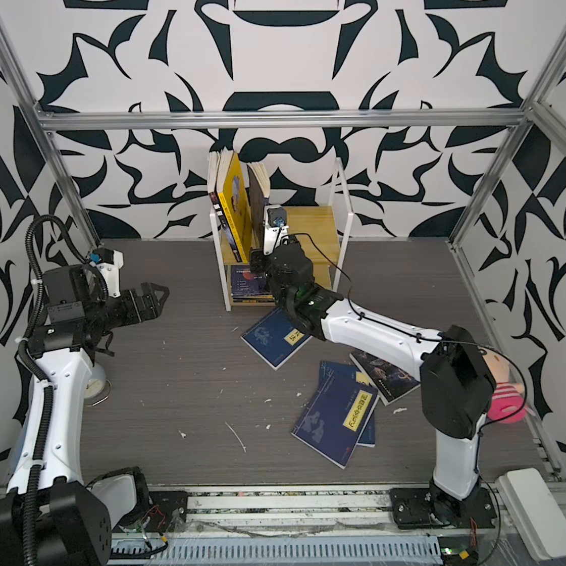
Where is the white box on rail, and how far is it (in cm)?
(530, 504), 72.1 cm
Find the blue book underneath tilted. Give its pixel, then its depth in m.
(350, 373), 0.937 m
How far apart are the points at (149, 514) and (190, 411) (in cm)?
21.5
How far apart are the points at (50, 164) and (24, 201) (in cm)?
15.7
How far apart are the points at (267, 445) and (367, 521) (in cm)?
24.1
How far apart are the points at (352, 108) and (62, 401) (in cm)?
90.1
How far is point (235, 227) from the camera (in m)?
0.82
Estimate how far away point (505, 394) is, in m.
0.84
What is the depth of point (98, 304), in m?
0.65
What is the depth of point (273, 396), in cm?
90.9
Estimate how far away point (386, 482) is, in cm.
79.8
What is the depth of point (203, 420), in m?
0.88
